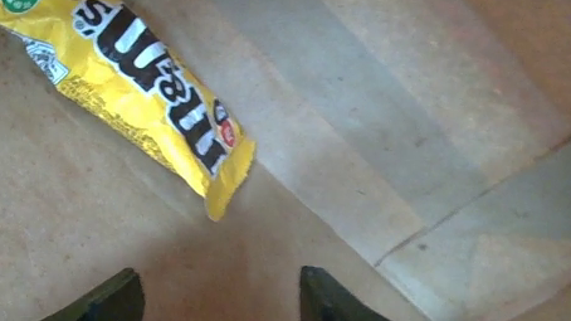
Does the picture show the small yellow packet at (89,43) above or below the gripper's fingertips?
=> In the picture, the small yellow packet at (89,43) is above the gripper's fingertips.
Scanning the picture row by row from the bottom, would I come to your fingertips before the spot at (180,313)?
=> No.
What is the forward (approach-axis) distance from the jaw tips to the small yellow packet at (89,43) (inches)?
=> Around 3.3 inches to go.
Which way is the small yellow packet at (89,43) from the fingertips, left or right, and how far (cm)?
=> Should be 4.9 centimetres to the left.
